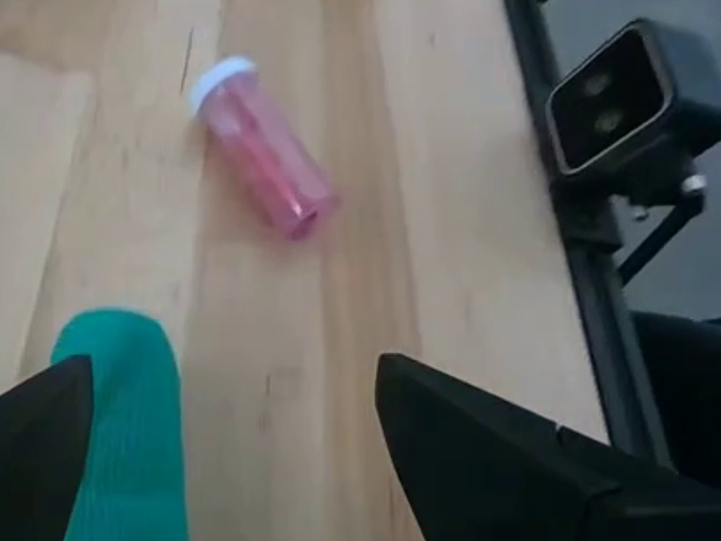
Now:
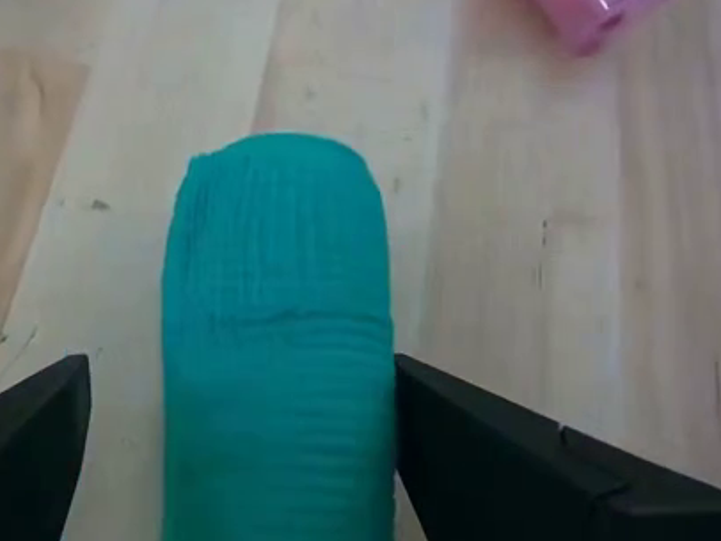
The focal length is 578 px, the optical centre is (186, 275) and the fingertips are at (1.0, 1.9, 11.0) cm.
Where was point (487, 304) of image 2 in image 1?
[224, 453]
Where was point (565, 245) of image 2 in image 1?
[283, 394]
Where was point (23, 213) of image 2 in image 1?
out of view
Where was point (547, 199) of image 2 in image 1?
[271, 360]
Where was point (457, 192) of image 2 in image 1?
[201, 358]
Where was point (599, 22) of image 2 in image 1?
[299, 219]
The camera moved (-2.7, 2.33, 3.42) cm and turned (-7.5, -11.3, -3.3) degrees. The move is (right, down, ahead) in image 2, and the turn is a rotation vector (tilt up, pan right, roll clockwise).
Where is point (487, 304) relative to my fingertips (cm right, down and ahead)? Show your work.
In image 1: (224, 453)
Lens distortion: small
Without the rotation = (224, 453) rotated by (7.5, 11.3, 3.3) degrees = (330, 382)
Disparity in x = 330 - 487 = -157 px
Pixels from centre = 330 - 186 = 144 px
Depth = (focal length × move right - pixels from centre × move ahead) / disparity = (578 × (-2.7) - 144 × 3.42) / (-157) = (-1560.6 - 492.48) / (-157) = -2053.08 / (-157) = 13.1 cm
Right of the camera = (x - centre x) × depth / focal length = (487 - 186) × 13.1 / 578 = 6.8 cm
Down from the camera = (y - centre y) × depth / focal length = (304 - 275) × 13.1 / 578 = 0.7 cm
Offset = (right, down, depth) - fingertips = (6.8, 0.7, 13.1) - (1.0, 1.9, 11.0) = (5.8, -1.2, 2.1) cm
Would closing now pinch that exact spot? no
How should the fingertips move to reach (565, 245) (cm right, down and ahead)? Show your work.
In image 1: (283, 394)
Lens distortion: small
Without the rotation = (283, 394) rotated by (7.5, 11.3, 3.3) degrees = (398, 330)
Disparity in x = 398 - 565 = -167 px
Pixels from centre = 398 - 186 = 212 px
Depth = (focal length × move right - pixels from centre × move ahead) / disparity = (578 × (-2.7) - 212 × 3.42) / (-167) = (-1560.6 - 725.04) / (-167) = -2285.64 / (-167) = 13.7 cm
Right of the camera = (x - centre x) × depth / focal length = (565 - 186) × 13.7 / 578 = 9.0 cm
Down from the camera = (y - centre y) × depth / focal length = (245 - 275) × 13.7 / 578 = -0.7 cm
Offset = (right, down, depth) - fingertips = (9.0, -0.7, 13.7) - (1.0, 1.9, 11.0) = (8.0, -2.6, 2.7) cm
Would closing now pinch that exact spot? no
